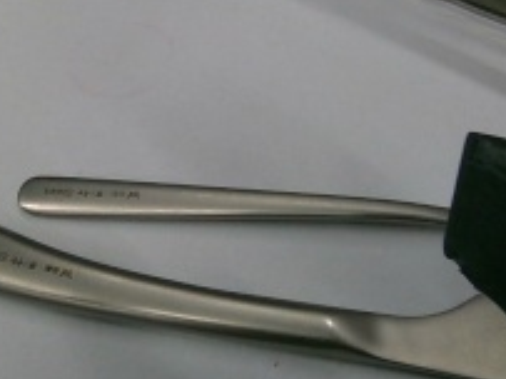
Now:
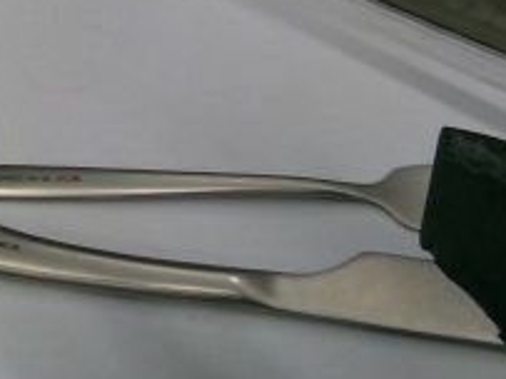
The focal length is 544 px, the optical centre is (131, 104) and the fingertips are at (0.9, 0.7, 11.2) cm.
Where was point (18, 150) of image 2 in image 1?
[65, 160]
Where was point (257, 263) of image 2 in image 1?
[353, 301]
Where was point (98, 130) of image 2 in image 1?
[155, 140]
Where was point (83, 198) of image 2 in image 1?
[142, 217]
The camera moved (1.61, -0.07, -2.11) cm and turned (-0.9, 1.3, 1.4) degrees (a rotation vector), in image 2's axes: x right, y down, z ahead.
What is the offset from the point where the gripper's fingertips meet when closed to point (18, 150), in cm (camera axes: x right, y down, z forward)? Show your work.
Match in image 1: (65, 160)
Lens distortion: small
With the camera's turn undone = (65, 160) rotated by (0.9, -1.3, -1.4) degrees = (54, 153)
Disparity in x = 54 - 18 = 36 px
Pixels from centre = 54 - 131 = -77 px
Depth = (focal length × move right - pixels from centre × move ahead) / disparity = (544 × 1.61 - (-77) × (-2.11)) / 36 = (875.84 - 162.47) / 36 = 713.37 / 36 = 19.8 cm
Right of the camera = (x - centre x) × depth / focal length = (18 - 131) × 19.8 / 544 = -4.1 cm
Down from the camera = (y - centre y) × depth / focal length = (150 - 104) × 19.8 / 544 = 1.7 cm
Offset = (right, down, depth) - fingertips = (-4.1, 1.7, 19.8) - (0.9, 0.7, 11.2) = (-5.0, 1.0, 8.6) cm
Between the fingers? no
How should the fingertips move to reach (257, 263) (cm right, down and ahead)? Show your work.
Match in image 1: (353, 301)
Lens distortion: small
With the camera's turn undone = (353, 301) rotated by (0.9, -1.3, -1.4) degrees = (342, 284)
Disparity in x = 342 - 257 = 85 px
Pixels from centre = 342 - 131 = 211 px
Depth = (focal length × move right - pixels from centre × move ahead) / disparity = (544 × 1.61 - 211 × (-2.11)) / 85 = (875.84 - (-445.21)) / 85 = 1321.05 / 85 = 15.5 cm
Right of the camera = (x - centre x) × depth / focal length = (257 - 131) × 15.5 / 544 = 3.6 cm
Down from the camera = (y - centre y) × depth / focal length = (263 - 104) × 15.5 / 544 = 4.5 cm
Offset = (right, down, depth) - fingertips = (3.6, 4.5, 15.5) - (0.9, 0.7, 11.2) = (2.7, 3.8, 4.3) cm
Between the fingers? no
